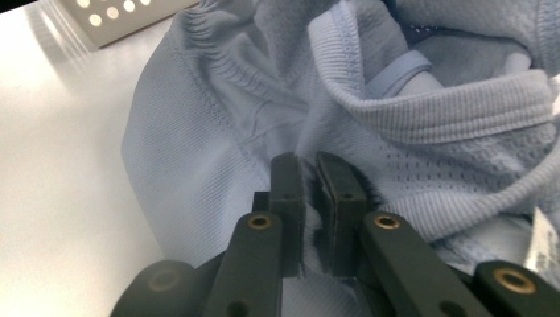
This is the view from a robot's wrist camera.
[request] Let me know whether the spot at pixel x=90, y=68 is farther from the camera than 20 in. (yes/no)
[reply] no
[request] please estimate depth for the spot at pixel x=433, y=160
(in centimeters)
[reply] approximately 8.5 cm
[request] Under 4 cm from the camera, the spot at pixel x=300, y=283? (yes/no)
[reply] no
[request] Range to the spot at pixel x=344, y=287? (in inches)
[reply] approximately 3.4 in
